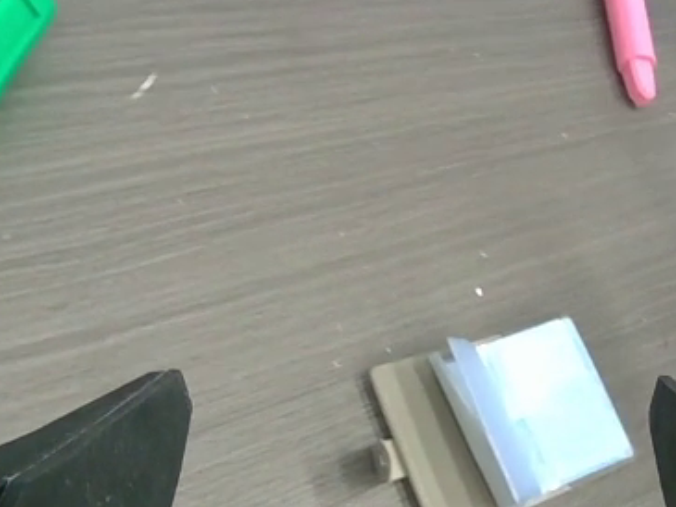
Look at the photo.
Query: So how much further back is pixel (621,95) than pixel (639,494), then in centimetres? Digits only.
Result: 17.7
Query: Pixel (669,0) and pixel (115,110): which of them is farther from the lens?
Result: pixel (669,0)
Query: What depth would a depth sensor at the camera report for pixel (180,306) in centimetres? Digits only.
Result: 44.0
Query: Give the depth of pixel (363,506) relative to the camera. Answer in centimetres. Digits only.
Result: 42.0
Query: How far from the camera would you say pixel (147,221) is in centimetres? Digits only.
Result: 45.8
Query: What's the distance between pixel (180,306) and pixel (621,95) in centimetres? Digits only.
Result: 42.0
